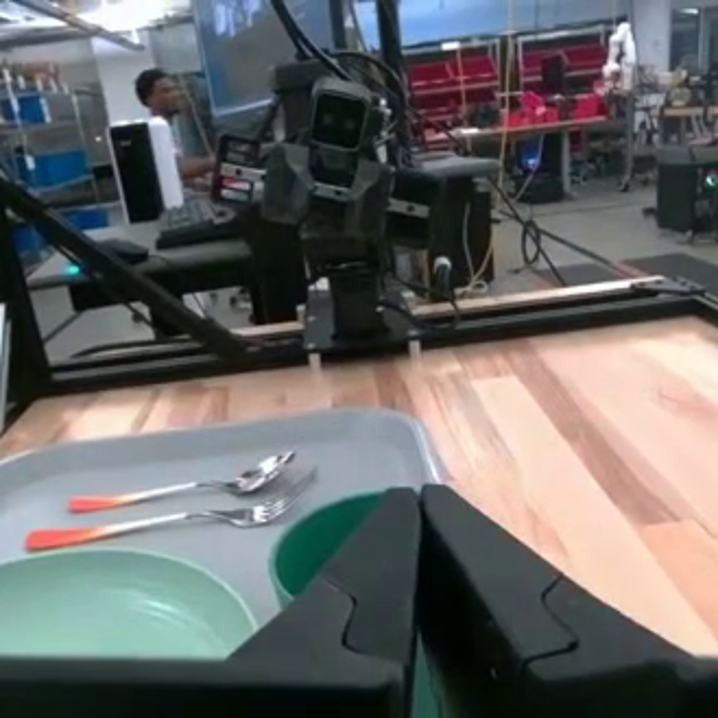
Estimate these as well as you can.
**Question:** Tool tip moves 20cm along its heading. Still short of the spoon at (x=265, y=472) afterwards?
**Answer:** yep

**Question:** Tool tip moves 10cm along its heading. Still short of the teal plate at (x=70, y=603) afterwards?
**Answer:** yep

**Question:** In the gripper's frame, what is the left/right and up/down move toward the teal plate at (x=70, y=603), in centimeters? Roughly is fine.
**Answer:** 17 to the left; 19 down

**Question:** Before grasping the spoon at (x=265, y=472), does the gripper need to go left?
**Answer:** yep

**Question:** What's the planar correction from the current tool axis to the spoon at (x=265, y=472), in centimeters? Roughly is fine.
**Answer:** 8 to the left; 19 down

